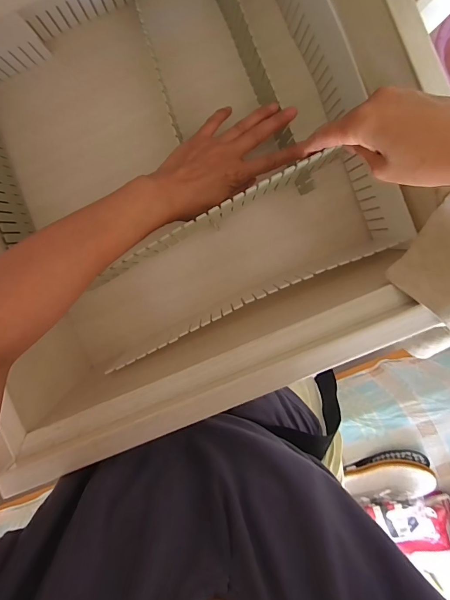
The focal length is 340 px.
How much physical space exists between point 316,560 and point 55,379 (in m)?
0.282

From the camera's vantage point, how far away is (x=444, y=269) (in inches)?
11.03

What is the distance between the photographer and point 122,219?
0.902ft

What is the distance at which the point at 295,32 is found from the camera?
1.250ft

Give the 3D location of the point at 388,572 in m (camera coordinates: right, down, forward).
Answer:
(0.089, 0.150, 0.230)

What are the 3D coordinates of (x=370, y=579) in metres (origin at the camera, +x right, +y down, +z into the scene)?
(0.078, 0.152, 0.226)

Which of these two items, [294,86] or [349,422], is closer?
[294,86]

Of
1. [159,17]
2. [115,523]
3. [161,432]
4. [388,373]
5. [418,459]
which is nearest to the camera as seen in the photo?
[115,523]

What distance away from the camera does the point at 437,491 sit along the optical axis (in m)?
0.845

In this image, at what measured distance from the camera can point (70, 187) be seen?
419 millimetres

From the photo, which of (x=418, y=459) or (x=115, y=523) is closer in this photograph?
(x=115, y=523)

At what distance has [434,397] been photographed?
0.828 m

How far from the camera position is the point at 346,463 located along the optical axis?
0.846 metres

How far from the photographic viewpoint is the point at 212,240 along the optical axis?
1.441 feet

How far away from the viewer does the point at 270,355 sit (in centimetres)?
29.8

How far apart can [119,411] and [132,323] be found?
6.55 inches

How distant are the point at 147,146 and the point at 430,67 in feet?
1.000

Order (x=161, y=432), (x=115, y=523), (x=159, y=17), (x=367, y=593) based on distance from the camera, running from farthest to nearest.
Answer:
(x=159, y=17)
(x=161, y=432)
(x=115, y=523)
(x=367, y=593)

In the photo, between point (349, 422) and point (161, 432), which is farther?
point (349, 422)

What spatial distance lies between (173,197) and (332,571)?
0.933 feet

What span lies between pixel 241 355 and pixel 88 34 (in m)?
0.437

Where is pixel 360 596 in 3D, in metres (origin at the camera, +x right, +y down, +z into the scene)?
(0.069, 0.155, 0.217)

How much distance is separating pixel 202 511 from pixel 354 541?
0.099 metres
